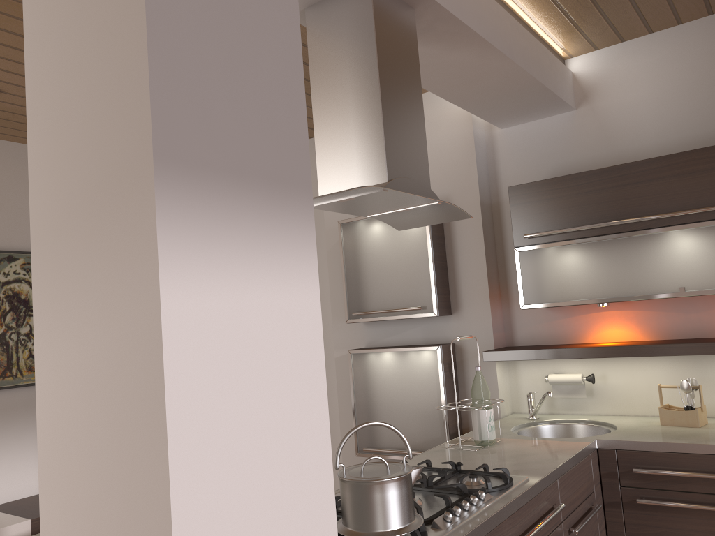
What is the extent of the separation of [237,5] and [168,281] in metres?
0.58

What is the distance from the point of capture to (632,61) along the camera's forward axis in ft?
9.77

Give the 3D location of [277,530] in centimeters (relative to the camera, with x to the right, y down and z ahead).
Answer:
(-15, 48, 113)

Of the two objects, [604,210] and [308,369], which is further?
[604,210]

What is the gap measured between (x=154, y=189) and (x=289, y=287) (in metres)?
0.34

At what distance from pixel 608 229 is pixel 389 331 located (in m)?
1.36

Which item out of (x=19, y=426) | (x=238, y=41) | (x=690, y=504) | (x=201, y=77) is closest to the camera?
(x=201, y=77)

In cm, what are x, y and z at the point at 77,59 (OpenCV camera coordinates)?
(-52, -38, 114)

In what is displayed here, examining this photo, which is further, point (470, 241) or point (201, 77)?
point (470, 241)

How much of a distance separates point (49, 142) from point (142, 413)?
57 cm

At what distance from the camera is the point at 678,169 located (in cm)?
257

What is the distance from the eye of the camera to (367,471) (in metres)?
1.54

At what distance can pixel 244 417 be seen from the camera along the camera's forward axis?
110 cm

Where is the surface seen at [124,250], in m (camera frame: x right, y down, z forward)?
(-0.39, -0.03, 1.04)

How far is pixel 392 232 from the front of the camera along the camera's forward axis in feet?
11.1

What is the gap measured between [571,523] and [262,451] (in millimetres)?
1488

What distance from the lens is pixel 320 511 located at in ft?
4.03

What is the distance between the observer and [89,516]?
1.08m

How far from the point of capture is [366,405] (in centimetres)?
346

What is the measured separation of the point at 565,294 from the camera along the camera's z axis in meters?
2.83

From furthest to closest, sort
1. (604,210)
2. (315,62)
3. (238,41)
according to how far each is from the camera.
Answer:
(604,210)
(315,62)
(238,41)

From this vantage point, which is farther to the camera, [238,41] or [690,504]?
[690,504]

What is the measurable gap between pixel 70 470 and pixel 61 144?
0.60 m
